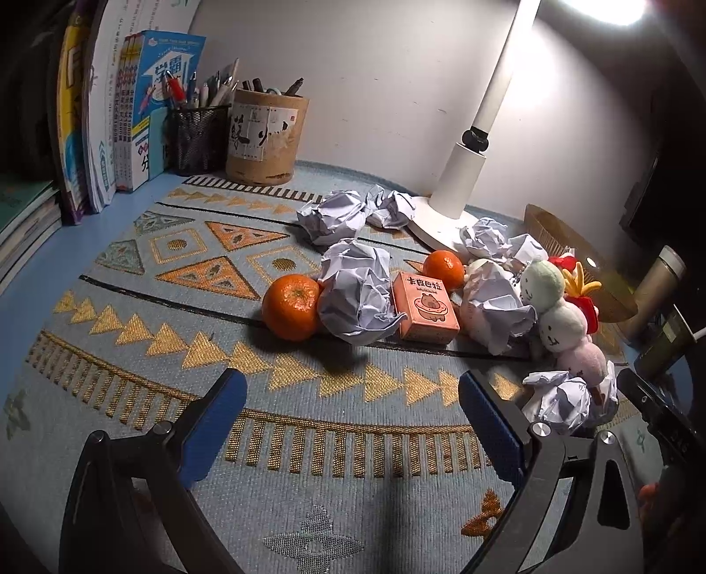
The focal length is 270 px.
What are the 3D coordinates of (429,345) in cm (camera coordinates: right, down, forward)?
(5.9, 3.8, 19.2)

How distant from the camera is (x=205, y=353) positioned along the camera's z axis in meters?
0.141

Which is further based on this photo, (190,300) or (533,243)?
(533,243)

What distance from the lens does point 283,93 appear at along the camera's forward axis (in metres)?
0.295

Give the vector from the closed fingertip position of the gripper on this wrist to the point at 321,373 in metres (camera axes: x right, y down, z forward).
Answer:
(-0.017, 0.012, 0.023)

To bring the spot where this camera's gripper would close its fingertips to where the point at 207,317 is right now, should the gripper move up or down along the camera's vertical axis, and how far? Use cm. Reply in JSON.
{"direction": "up", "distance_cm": 2.0}

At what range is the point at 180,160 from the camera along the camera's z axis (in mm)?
293

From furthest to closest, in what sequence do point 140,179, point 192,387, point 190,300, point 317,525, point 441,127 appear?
point 441,127 → point 140,179 → point 190,300 → point 192,387 → point 317,525

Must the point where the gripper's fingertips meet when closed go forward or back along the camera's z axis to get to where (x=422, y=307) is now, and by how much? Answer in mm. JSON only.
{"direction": "forward", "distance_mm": 58}

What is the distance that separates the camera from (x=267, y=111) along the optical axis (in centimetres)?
24.6

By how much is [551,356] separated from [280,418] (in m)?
0.216

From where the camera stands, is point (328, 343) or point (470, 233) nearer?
point (328, 343)

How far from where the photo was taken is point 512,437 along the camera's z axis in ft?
0.210

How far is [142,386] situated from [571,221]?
2.260ft

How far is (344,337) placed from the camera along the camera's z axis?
0.492 ft

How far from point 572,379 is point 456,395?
89 millimetres

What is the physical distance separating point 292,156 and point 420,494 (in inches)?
14.45

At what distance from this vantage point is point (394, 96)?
309 mm

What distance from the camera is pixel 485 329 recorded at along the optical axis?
176 mm

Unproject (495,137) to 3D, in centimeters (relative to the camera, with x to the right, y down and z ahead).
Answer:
(23.2, -25.0, 33.4)

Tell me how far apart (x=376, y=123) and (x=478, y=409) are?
15.12 inches

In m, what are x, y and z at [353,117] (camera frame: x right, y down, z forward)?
(0.005, -0.256, 0.333)

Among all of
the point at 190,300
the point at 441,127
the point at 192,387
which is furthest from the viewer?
the point at 441,127

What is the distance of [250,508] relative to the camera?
0.089 meters

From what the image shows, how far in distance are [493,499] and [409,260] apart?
225mm

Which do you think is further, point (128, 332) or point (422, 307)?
point (422, 307)

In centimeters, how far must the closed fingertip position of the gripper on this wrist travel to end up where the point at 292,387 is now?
3.8
